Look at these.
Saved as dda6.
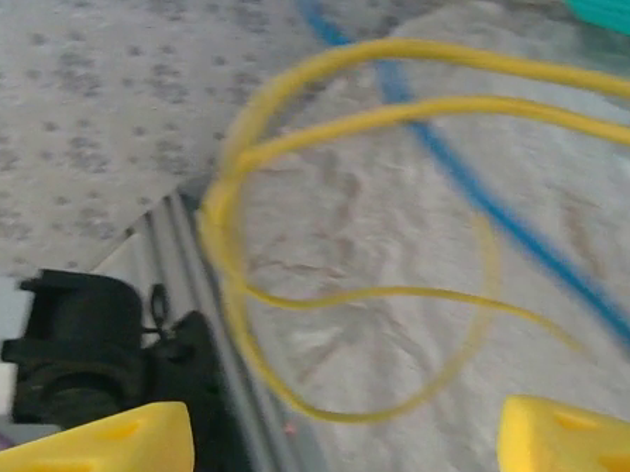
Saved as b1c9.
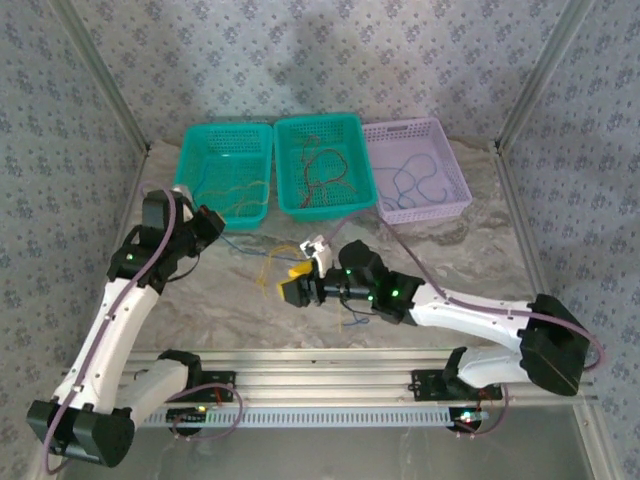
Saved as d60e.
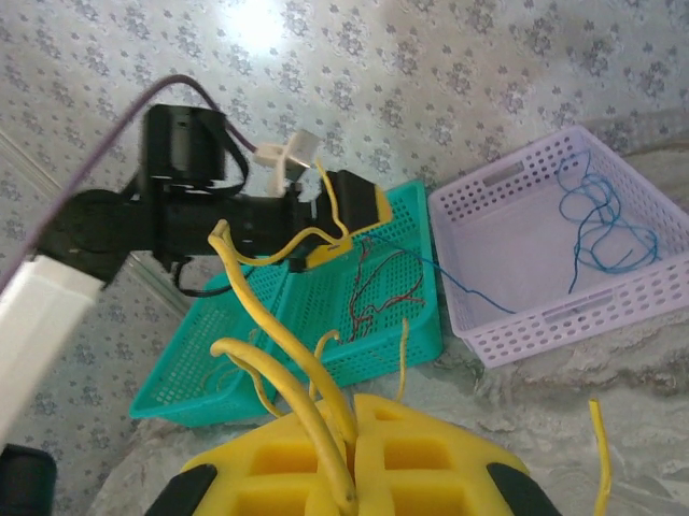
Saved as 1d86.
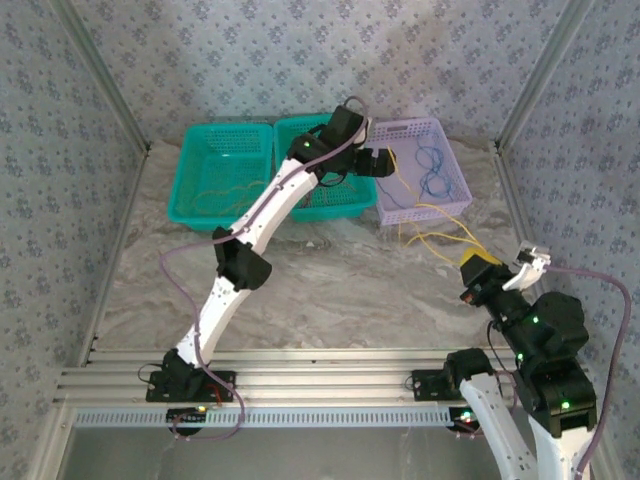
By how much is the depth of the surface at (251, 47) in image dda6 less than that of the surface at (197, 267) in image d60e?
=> 417mm
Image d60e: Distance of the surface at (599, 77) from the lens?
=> 595mm
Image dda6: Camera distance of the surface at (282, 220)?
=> 496mm
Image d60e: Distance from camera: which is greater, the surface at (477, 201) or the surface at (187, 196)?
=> the surface at (477, 201)
